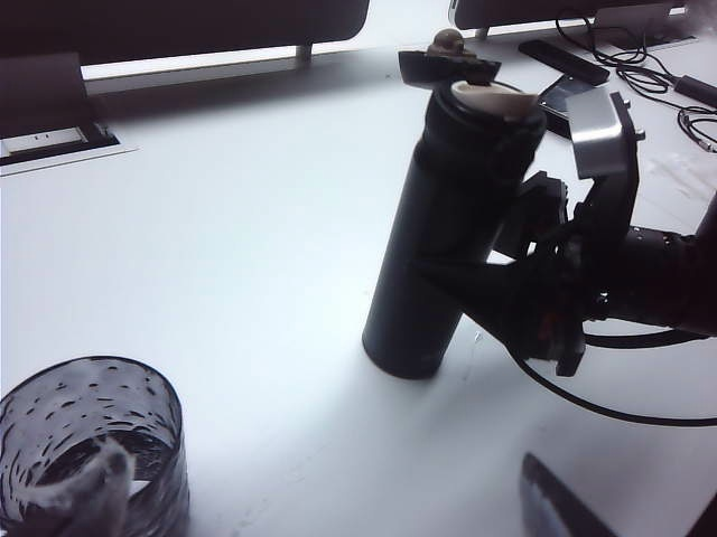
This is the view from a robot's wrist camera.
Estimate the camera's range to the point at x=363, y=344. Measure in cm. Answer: Depth: 38.8 centimeters.
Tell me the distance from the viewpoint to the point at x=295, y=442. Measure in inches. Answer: I'd say 12.8 inches.
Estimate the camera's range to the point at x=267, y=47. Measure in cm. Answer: It's about 70.0 centimeters away.
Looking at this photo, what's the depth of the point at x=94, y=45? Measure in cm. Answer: The depth is 56.4 centimeters.
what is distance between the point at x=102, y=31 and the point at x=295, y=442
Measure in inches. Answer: My estimate is 19.9 inches.
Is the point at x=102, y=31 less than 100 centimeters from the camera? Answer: Yes
